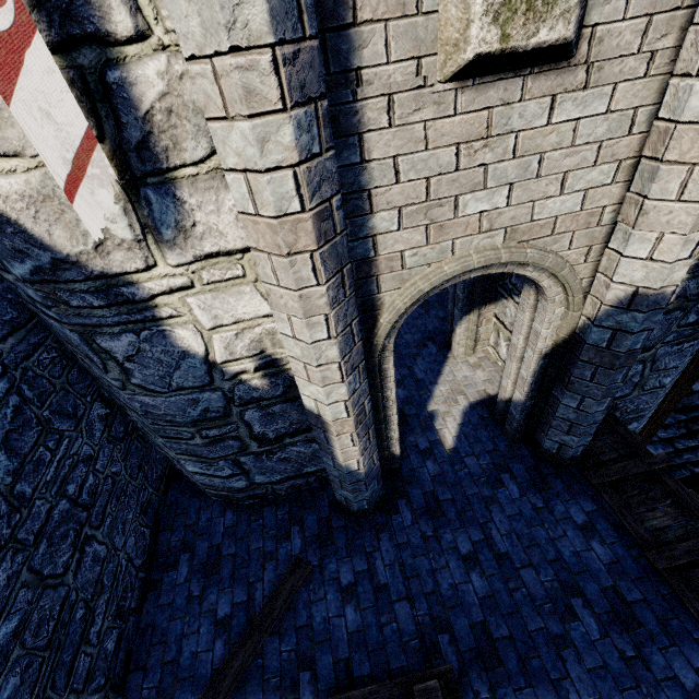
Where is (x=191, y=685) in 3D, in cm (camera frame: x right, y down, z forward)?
(-167, 355, 370)

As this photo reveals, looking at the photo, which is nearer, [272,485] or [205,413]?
[205,413]

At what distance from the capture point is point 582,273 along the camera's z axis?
3.41 metres

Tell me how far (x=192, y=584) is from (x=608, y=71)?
21.1 ft

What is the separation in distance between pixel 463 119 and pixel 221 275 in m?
2.08

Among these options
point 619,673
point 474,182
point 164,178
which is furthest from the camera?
point 619,673

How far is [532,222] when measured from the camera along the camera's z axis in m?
2.95

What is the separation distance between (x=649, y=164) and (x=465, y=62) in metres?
1.64

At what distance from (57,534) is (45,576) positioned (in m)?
0.35

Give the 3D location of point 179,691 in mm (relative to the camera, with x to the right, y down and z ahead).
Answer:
(-1783, 3595, 3670)

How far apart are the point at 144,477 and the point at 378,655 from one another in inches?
149

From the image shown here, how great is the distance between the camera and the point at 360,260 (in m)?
2.88

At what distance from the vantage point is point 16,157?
209cm

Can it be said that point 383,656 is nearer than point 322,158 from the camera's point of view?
No

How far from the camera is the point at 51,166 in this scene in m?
1.92

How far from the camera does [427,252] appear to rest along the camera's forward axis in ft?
9.68

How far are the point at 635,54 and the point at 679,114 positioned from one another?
0.49 metres

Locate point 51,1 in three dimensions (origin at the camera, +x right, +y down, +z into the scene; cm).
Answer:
(-147, -172, 173)

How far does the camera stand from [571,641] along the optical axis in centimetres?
356

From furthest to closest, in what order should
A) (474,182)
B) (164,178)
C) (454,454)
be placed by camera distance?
(454,454)
(474,182)
(164,178)

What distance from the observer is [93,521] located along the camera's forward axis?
3914 millimetres

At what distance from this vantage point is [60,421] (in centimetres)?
378

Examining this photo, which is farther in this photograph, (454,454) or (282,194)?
(454,454)
